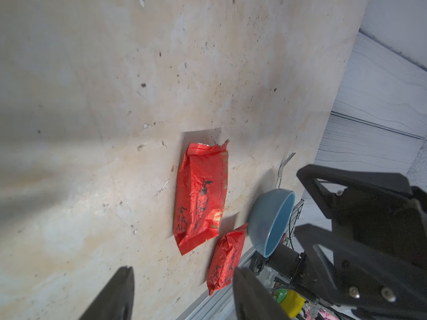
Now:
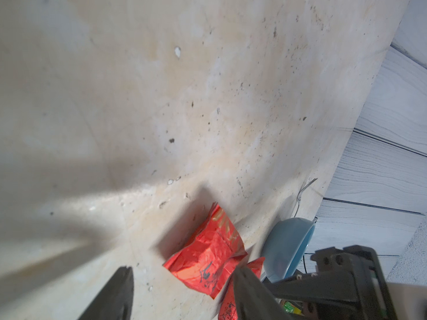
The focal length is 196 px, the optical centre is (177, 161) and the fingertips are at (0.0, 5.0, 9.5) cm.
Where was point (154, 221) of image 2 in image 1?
[133, 162]
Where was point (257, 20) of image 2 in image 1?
out of view
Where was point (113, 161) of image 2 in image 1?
[91, 94]
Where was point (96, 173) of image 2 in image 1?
[76, 103]
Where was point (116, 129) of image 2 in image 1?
[91, 64]
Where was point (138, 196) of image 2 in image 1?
[116, 133]
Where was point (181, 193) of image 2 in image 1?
[157, 140]
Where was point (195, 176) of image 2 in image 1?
[169, 125]
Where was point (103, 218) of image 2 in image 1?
[84, 148]
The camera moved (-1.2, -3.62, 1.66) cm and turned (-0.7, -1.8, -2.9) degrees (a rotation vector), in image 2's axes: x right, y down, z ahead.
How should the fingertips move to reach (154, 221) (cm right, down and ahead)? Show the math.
In image 1: (133, 162)
Lens distortion: small
Without the rotation = (133, 162) rotated by (0.7, 1.8, 2.9) degrees = (139, 158)
Shift in y = 158 − 221 = -63 px
Pixels from centre = 158 − 161 = -3 px
Depth = (focal length × move down − pixels from centre × move ahead) / shift = (196 × (-3.62) − (-3) × 1.66) / (-63) = (-709.52 − (-4.98)) / (-63) = -704.54 / (-63) = 11.2 cm
Right of the camera ≈ -1.4 cm
Down from the camera ≈ 3.2 cm
From the fingertips = (right, down, depth) − fingertips = (-1.4, 3.2, 11.2) − (0.0, 5.0, 9.5) = (-1.4, -1.8, 1.7) cm
Is that point where the fingertips would close? no
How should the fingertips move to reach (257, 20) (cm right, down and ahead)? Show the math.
In image 1: out of view, so can't triangulate
Estimated depth ≈ 11.8 cm
Right of the camera ≈ 4.8 cm
Down from the camera ≈ -8.0 cm
From the fingertips = (right, down, depth) − fingertips = (4.8, -8.0, 11.8) − (0.0, 5.0, 9.5) = (4.8, -13.0, 2.3) cm
Is that point where the fingertips would close? no
